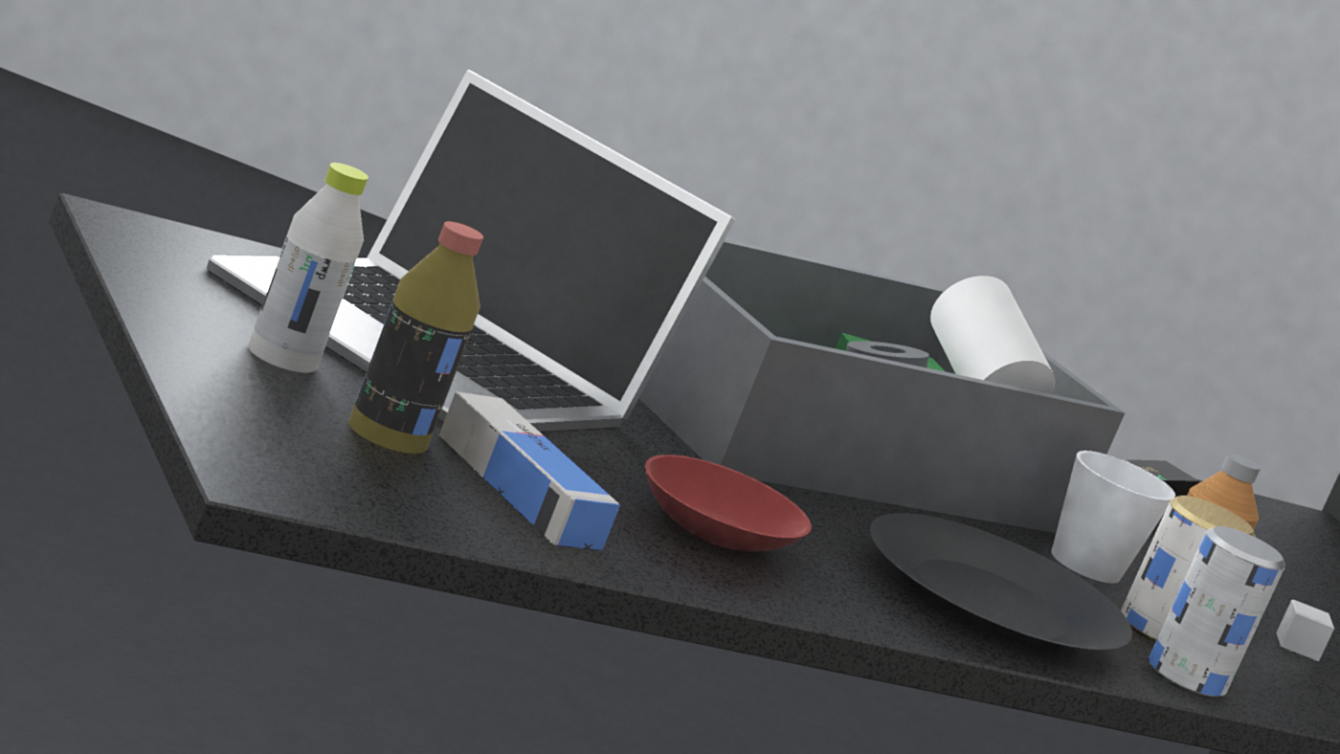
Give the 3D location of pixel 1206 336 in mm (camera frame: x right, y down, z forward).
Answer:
(953, -72, 5492)

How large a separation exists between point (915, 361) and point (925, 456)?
0.100m

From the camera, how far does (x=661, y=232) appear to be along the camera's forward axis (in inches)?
98.91

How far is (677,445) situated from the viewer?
8.267 feet

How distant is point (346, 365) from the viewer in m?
2.395

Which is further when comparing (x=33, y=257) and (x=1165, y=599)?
(x=33, y=257)

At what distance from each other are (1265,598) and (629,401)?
527 mm

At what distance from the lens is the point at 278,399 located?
2264 mm

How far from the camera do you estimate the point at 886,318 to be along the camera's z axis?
2.827 meters

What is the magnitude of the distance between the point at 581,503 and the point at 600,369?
1.123 feet

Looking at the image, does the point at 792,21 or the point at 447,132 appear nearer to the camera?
the point at 447,132

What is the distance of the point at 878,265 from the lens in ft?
18.093

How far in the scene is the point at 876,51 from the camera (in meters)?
5.418

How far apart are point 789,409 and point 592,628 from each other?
1.617m

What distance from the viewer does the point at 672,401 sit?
256.1 centimetres

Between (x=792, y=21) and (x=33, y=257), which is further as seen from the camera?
(x=792, y=21)

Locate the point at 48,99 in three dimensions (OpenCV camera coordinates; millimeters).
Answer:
(-1103, -492, 5486)
